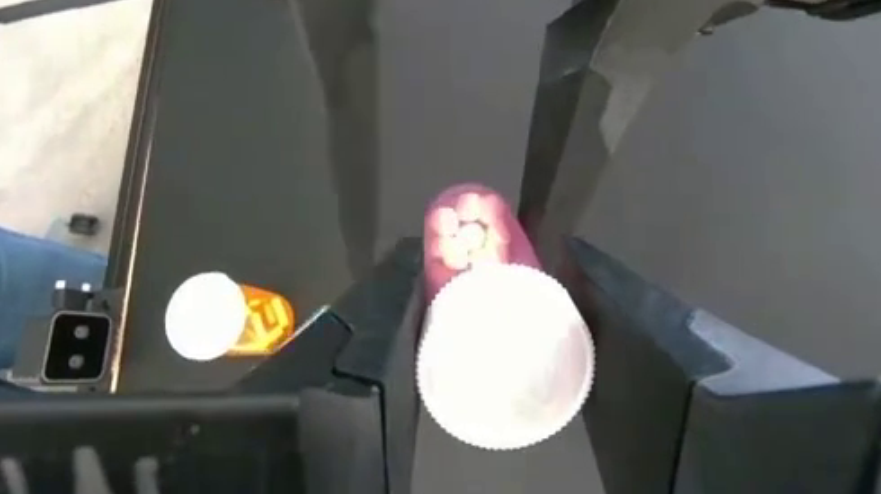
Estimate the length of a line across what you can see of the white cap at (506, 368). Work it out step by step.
Real size ≈ 2.6 cm
Endpoints: (506, 264), (506, 448)
Apparent size = 448 - 264 = 184 px
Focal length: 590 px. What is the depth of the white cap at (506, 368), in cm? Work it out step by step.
Distance from the camera = focal length · real size / apparent size = 590 · 2.6 / 184 = 8.3 cm
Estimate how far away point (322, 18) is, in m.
0.110
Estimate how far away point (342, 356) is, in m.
0.064
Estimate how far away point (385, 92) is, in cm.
40.5
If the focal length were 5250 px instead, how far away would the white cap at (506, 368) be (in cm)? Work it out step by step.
Distance from the camera = focal length · real size / apparent size = 5250 · 2.6 / 184 = 74.2 cm
